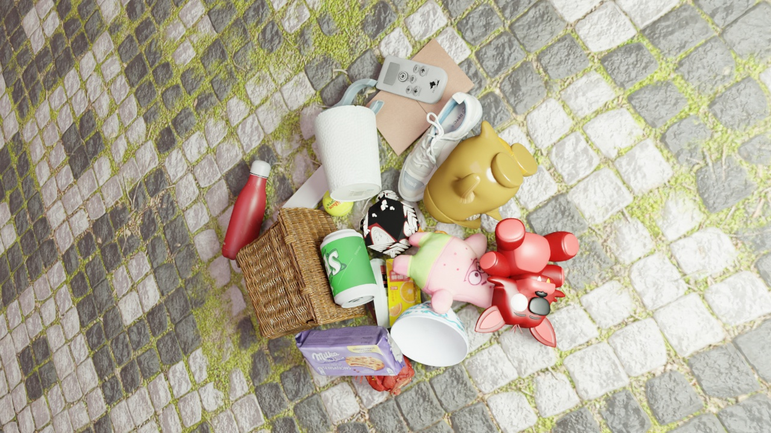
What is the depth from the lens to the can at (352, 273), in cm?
108.9
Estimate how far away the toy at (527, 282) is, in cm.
94.5
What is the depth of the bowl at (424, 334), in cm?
102.7
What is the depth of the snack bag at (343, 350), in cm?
103.7
